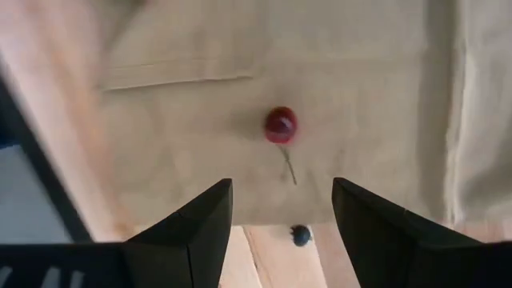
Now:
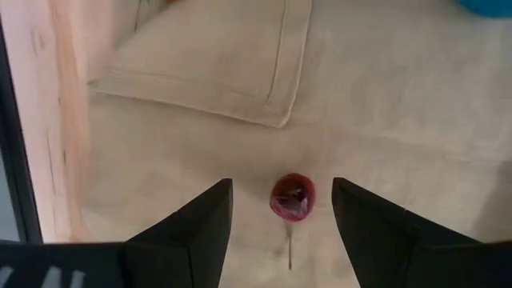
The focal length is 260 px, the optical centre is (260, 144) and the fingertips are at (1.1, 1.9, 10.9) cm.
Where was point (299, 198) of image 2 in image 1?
[285, 123]
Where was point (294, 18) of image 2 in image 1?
out of view
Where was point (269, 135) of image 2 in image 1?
[246, 85]
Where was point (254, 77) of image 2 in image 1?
[222, 42]
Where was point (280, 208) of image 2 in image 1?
[274, 135]
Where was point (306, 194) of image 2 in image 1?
[290, 119]
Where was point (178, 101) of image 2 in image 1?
[171, 79]
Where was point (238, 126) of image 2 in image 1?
[220, 85]
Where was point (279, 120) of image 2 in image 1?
[250, 70]
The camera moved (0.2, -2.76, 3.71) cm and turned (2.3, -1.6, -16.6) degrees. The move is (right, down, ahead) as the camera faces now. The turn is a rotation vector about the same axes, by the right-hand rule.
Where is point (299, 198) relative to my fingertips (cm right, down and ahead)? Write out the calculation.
Same point in image 1: (285, 123)
Lens distortion: small
Corrected for the turn = (285, 123) rotated by (-2.3, 1.6, 16.6) degrees = (296, 142)
Shift in y = 142 - 198 = -56 px
Pixels from centre = 142 - 144 = -2 px
Depth = (focal length * move down - pixels from centre * move ahead) / shift = (260 * (-2.76) - (-2) * 3.71) / (-56) = (-717.6 - (-7.42)) / (-56) = -710.18 / (-56) = 12.7 cm
Right of the camera = (x - centre x) * depth / focal length = (299 - 260) * 12.7 / 260 = 1.9 cm
Down from the camera = (y - centre y) * depth / focal length = (198 - 144) * 12.7 / 260 = 2.6 cm
From the fingertips = (right, down, depth) - fingertips = (1.9, 2.6, 12.7) - (1.1, 1.9, 10.9) = (0.8, 0.7, 1.8) cm
Is that point where the fingertips would close? maybe
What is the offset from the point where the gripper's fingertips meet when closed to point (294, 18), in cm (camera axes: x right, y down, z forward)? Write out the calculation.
Same point in image 1: out of view, so can't triangulate
Depth ≈ 11.4 cm
Right of the camera = (x - centre x) * depth / focal length = (294 - 260) * 11.4 / 260 = 1.5 cm
Down from the camera = (y - centre y) * depth / focal length = (18 - 144) * 11.4 / 260 = -5.5 cm
From the fingertips = (right, down, depth) - fingertips = (1.5, -5.5, 11.4) - (1.1, 1.9, 10.9) = (0.4, -7.4, 0.5) cm
Is that point where the fingertips would close? no
